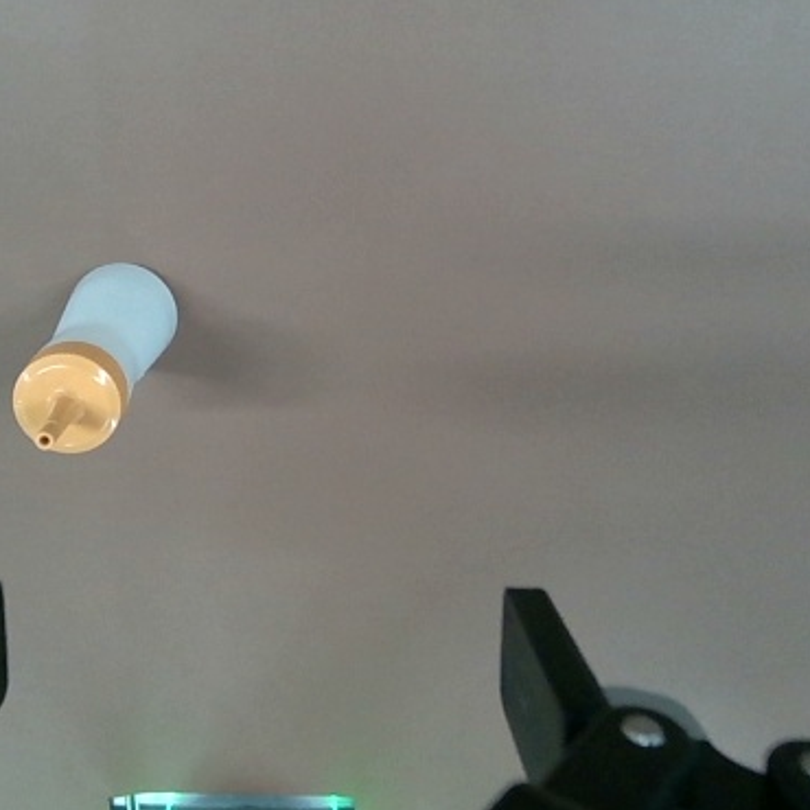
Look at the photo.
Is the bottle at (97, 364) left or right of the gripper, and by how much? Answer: Left 9.3 centimeters.
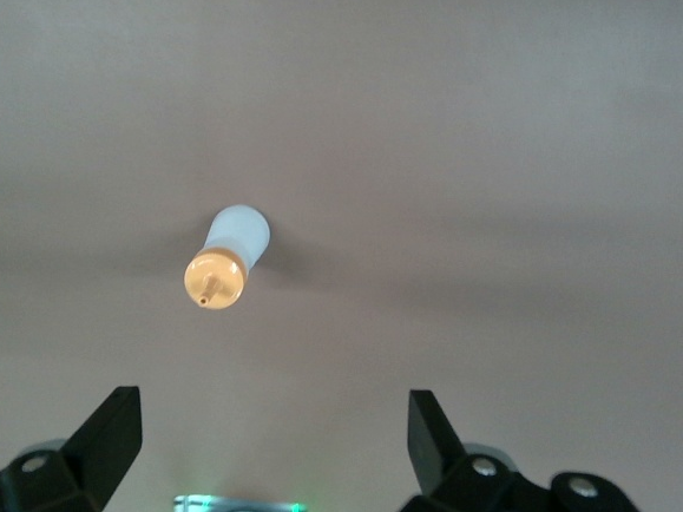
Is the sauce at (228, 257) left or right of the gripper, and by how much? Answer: Left 5.8 centimeters.
